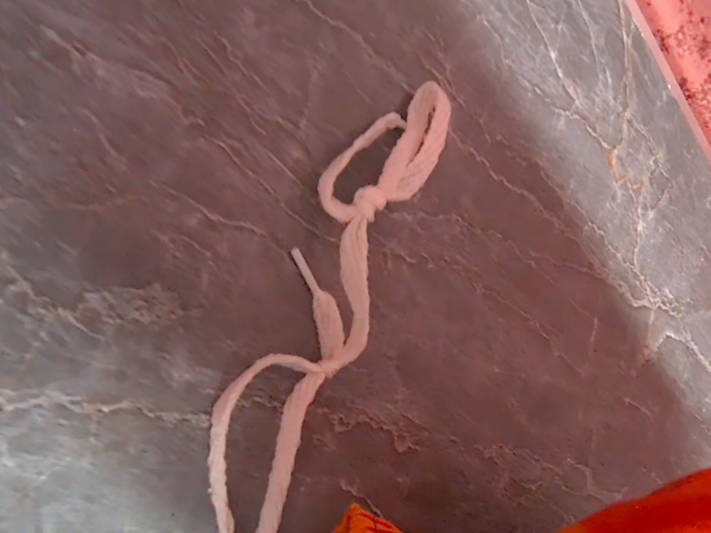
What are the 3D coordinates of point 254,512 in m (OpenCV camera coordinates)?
(-0.027, 0.061, 0.157)

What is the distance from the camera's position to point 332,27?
0.576ft

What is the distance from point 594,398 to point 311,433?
0.128 meters

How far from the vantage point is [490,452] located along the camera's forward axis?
0.675 ft

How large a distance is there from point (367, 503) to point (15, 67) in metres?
0.132

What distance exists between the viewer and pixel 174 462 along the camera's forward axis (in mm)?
147

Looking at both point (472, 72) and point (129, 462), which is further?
point (472, 72)

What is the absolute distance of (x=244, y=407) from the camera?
157 millimetres

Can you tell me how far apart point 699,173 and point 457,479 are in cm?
18.0

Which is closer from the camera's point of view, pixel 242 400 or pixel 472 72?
pixel 242 400

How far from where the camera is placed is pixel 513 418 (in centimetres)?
21.2

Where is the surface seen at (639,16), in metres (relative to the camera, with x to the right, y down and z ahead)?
(0.111, -0.089, 0.253)

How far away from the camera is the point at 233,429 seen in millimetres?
155

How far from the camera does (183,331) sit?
0.150m

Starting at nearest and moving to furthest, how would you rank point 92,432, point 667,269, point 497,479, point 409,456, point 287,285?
point 92,432 → point 287,285 → point 409,456 → point 497,479 → point 667,269

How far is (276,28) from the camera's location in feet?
0.545

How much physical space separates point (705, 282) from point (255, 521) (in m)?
0.234

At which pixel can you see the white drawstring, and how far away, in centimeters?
(275, 436), 16.1 centimeters
